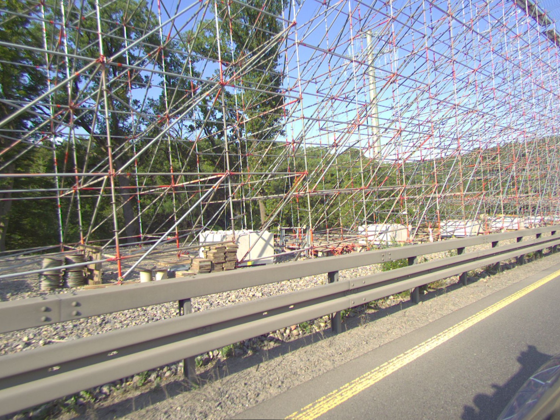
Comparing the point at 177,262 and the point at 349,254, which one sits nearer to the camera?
the point at 177,262

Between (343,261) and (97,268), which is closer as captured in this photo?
(97,268)

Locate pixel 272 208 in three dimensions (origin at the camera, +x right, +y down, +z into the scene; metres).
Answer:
(-0.67, -0.14, 29.55)

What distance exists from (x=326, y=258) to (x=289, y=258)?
1432 millimetres

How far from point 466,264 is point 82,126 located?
97.2 feet

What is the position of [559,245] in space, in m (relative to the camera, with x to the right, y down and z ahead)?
(9.52, 1.17, 12.42)

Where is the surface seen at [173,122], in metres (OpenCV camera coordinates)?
(-2.17, -1.71, 6.93)

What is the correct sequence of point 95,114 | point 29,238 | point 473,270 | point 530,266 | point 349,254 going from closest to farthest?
1. point 95,114
2. point 473,270
3. point 530,266
4. point 349,254
5. point 29,238

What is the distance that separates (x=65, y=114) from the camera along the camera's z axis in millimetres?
9023

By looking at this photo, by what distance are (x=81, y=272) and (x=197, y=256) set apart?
9.99 ft

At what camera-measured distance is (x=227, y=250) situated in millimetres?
7609

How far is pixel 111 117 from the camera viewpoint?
6210mm

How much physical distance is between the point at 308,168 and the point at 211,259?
3762 millimetres

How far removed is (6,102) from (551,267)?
12.5 meters

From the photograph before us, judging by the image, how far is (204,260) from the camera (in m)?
7.25

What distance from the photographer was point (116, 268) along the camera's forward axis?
9.20m

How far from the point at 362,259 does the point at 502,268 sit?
3.55 meters

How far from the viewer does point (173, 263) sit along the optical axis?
9.87 metres

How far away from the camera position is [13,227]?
25.5 metres

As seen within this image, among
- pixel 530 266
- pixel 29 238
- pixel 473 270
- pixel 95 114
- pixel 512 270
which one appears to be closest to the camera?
pixel 95 114

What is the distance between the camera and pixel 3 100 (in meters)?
6.18

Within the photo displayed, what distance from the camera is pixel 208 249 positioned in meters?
7.62

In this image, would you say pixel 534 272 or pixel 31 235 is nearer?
pixel 534 272
